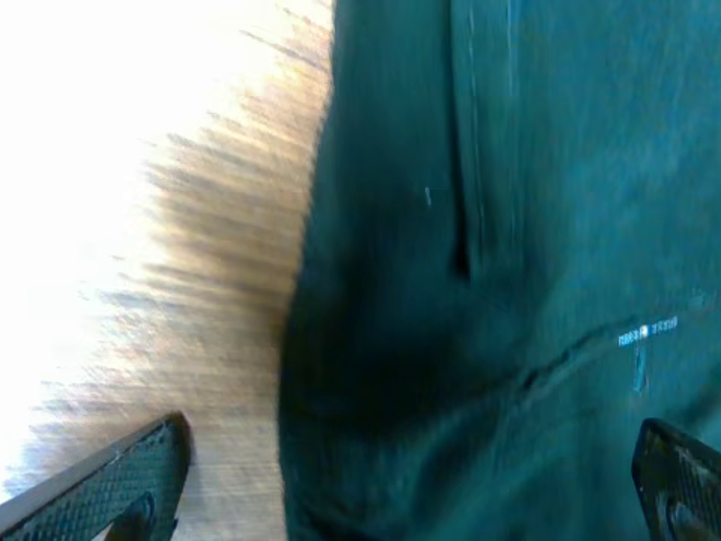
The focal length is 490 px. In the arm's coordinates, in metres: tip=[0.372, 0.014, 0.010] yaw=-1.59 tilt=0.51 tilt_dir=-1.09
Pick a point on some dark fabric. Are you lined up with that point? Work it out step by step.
Dark fabric: pixel (601, 212)
Spot straight below the gripper: (369, 398)
Error right in the image: about 0.071 m
Error up in the image: about 0.040 m
Image right, in the arm's axes = (cos(yaw), sin(yaw)) = (cos(-1.59), sin(-1.59)) = (-0.019, -1.000)
Image up, in the arm's axes = (-sin(yaw), cos(yaw)) = (1.000, -0.019)
Move = error right * image right + error up * image up = 0.071 * (-0.019, -1.000) + 0.040 * (1.000, -0.019) = (0.039, -0.072) m
Target = tip + move = (0.372, 0.014) + (0.039, -0.072) = (0.411, -0.058) m
Length of the move = sqrt(0.039^2 + (-0.072)^2) = 0.082 m
Lined up (within 0.02 m)? 0.082 >= 0.02, so no
